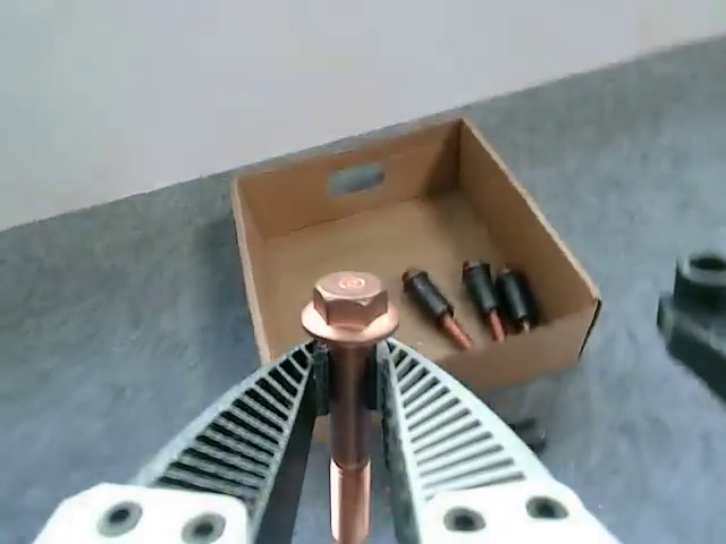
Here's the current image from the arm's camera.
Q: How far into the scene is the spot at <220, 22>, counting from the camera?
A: 39.5cm
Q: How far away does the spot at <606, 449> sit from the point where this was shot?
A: 28.7cm
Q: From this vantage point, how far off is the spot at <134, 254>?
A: 44.0cm
